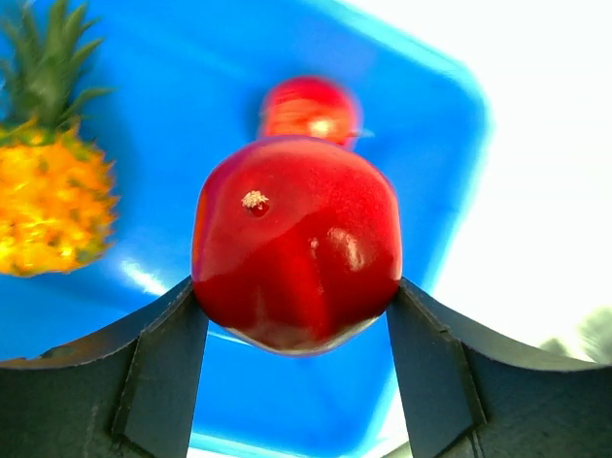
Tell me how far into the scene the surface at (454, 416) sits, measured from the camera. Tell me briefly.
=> Maybe 8.1 cm.
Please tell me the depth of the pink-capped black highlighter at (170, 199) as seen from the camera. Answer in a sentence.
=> The camera can't see the pink-capped black highlighter from here.
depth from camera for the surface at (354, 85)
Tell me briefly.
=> Estimated at 31.2 cm.
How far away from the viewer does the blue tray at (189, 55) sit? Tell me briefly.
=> 33.6 cm.
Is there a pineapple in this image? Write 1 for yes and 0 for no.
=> 1
